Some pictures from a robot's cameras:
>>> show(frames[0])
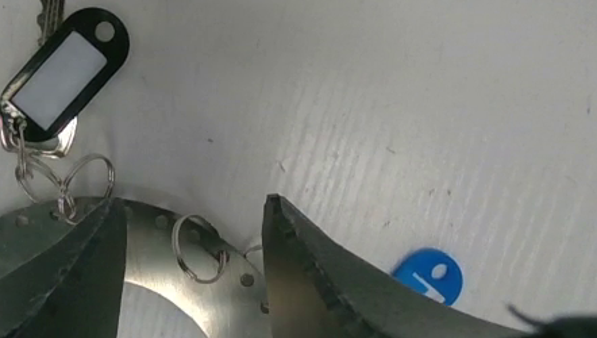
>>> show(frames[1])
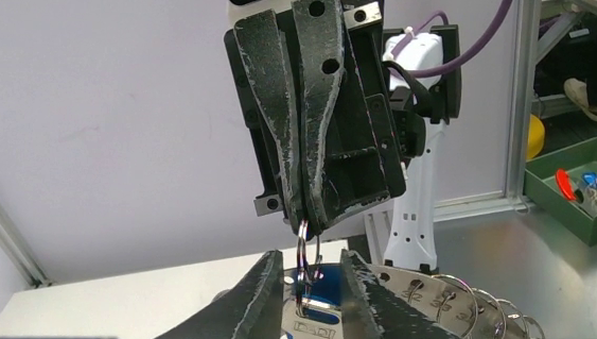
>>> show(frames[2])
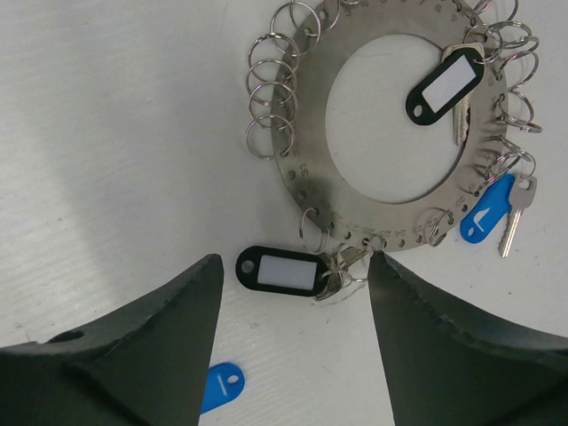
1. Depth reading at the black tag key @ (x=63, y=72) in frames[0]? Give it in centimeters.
17.4
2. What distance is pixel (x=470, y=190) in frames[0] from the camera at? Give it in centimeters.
20.5
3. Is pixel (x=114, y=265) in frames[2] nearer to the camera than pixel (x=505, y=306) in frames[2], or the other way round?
pixel (x=114, y=265) in frames[2]
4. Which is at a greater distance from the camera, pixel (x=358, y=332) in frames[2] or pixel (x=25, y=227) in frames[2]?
pixel (x=358, y=332) in frames[2]
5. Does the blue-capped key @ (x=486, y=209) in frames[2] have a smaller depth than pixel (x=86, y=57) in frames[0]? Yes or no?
No
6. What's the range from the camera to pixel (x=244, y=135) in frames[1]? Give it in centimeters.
82.9
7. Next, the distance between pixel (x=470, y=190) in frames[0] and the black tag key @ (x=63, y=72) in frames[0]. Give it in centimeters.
13.8
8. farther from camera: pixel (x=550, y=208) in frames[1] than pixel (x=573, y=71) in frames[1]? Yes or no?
No
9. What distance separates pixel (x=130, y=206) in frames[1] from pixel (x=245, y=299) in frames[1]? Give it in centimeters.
87.1
